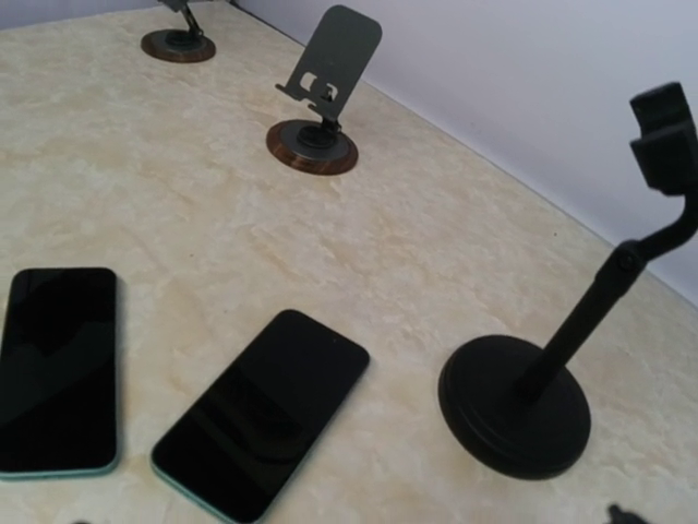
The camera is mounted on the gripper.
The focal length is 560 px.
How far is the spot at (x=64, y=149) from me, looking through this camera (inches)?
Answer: 18.0 in from the camera.
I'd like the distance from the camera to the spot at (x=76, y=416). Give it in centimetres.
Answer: I'd say 28.1 cm.
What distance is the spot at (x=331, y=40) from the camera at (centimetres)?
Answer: Somewhere near 49.1 cm.
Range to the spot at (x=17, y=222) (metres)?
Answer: About 0.382 m from the camera.
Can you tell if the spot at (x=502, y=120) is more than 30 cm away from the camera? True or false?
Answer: True.
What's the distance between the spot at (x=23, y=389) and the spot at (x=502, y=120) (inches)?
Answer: 22.4 in or so.
